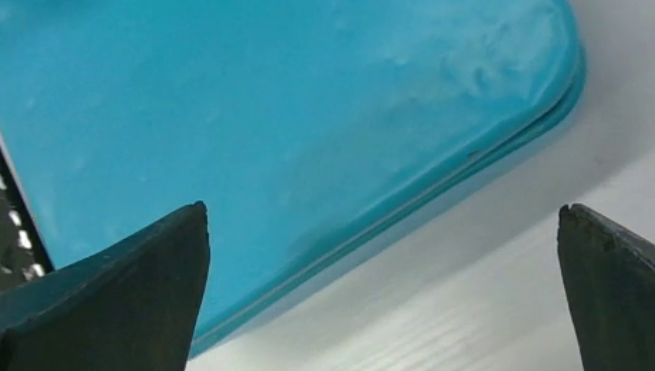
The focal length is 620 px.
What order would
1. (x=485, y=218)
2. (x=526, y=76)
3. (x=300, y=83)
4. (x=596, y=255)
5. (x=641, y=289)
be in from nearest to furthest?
1. (x=641, y=289)
2. (x=596, y=255)
3. (x=526, y=76)
4. (x=300, y=83)
5. (x=485, y=218)

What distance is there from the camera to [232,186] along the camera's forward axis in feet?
0.632

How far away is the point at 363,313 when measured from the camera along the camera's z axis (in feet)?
0.820

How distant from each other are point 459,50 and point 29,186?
15.5 centimetres

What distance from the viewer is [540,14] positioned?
0.158 meters

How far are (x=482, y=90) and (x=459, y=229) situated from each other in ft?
0.271

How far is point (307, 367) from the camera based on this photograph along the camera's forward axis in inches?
10.21

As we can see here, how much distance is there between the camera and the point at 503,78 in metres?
0.162

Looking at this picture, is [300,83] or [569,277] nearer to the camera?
[569,277]

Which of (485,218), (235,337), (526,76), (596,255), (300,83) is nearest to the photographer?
(596,255)

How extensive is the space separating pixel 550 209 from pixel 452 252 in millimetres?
41

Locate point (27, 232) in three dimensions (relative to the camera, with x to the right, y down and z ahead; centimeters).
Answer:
(-14.4, 2.2, 31.4)

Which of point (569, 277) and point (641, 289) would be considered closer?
point (641, 289)

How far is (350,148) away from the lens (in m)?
0.179

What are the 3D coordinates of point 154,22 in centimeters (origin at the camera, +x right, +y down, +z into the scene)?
(-5.7, -5.4, 20.7)

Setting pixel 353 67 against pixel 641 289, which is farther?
pixel 353 67

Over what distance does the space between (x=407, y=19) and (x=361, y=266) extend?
111 millimetres

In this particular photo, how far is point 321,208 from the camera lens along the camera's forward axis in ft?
0.595

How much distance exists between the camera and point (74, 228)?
0.215m

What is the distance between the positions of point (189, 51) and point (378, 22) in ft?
0.211

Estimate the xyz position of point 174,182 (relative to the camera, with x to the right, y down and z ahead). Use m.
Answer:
(-0.048, -0.001, 0.201)

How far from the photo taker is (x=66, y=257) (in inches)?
8.51
